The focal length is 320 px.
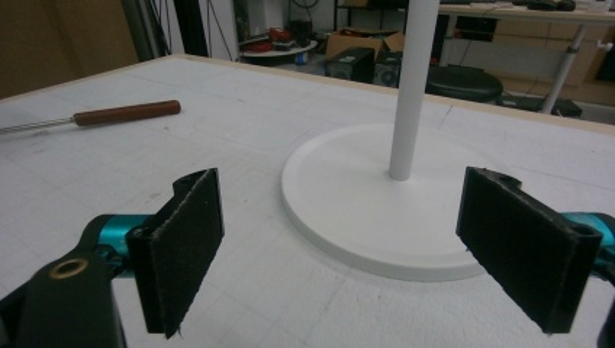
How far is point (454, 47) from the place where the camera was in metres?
1.81

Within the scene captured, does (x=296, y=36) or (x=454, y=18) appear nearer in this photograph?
(x=454, y=18)

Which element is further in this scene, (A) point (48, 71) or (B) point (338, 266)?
(A) point (48, 71)

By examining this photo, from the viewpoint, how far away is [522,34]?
1.86 m

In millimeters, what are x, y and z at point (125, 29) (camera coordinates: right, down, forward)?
(-1048, -828, 1801)

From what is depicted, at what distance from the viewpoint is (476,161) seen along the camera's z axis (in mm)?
295

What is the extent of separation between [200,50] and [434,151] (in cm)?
145.0

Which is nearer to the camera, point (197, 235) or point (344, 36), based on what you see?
point (197, 235)

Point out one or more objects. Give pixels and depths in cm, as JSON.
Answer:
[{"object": "white stand", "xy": [376, 210], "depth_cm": 24.0}]

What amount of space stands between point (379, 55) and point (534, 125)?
5.531 feet

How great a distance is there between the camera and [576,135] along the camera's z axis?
14.12 inches

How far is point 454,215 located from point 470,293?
0.06 metres

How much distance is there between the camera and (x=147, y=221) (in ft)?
0.23

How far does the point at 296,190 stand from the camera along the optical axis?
26.2 cm

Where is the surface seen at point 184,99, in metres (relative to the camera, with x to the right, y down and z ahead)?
(-0.187, -0.113, 0.480)

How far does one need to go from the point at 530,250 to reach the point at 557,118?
0.43 metres

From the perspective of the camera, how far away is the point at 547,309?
6.8 centimetres

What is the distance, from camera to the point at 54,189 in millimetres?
291
